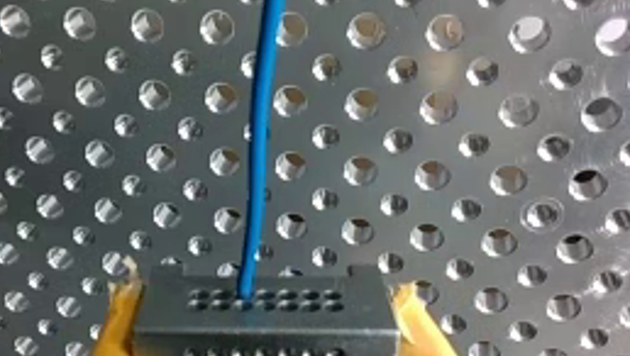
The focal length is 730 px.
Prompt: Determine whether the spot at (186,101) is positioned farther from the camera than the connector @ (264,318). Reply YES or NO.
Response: YES

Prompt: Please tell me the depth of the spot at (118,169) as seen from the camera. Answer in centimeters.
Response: 22.4 centimeters

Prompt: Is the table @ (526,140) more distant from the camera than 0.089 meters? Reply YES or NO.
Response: YES

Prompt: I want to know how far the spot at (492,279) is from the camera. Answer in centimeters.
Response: 22.1 centimeters

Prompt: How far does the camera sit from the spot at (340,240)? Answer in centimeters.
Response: 22.3 centimeters

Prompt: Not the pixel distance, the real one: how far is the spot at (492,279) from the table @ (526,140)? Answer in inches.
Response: 1.8 inches

